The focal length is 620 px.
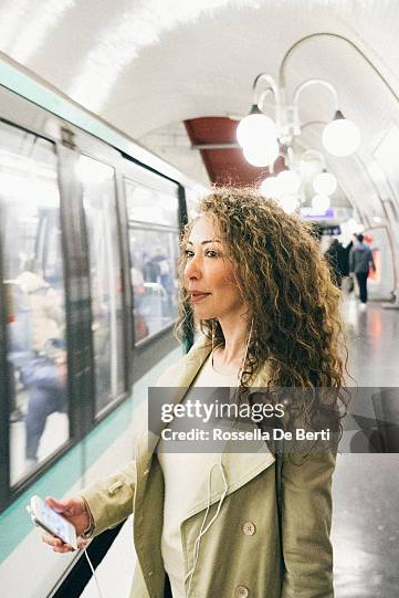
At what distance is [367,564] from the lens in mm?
3243

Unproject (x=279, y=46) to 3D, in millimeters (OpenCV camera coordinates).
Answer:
(1171, -3707, 9198)

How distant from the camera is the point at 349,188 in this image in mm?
21345

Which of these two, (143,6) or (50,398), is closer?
(50,398)

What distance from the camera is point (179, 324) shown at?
2.07 m

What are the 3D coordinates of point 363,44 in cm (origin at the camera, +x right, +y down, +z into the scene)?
(194, -302, 743)

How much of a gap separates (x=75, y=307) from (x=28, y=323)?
1.86 feet

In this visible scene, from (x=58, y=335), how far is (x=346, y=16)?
18.2 feet

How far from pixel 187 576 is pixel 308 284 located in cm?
76

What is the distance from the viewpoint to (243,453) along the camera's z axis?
4.61 feet

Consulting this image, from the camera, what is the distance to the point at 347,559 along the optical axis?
10.8ft

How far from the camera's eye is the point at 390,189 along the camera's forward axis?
1383 cm

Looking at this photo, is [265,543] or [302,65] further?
[302,65]

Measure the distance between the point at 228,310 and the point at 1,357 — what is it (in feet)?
3.63

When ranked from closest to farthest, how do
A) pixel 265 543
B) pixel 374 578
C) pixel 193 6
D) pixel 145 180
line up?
1. pixel 265 543
2. pixel 193 6
3. pixel 374 578
4. pixel 145 180

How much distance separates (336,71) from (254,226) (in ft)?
28.0

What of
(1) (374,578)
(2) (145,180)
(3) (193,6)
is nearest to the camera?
(3) (193,6)

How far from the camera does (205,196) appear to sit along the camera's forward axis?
65.9 inches

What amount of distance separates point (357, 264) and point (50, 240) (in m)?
14.8

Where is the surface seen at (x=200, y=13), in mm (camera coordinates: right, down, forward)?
(15, -3794, 8325)

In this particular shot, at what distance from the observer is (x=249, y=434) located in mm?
1409

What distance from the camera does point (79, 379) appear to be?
127 inches

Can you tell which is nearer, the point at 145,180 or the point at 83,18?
the point at 145,180
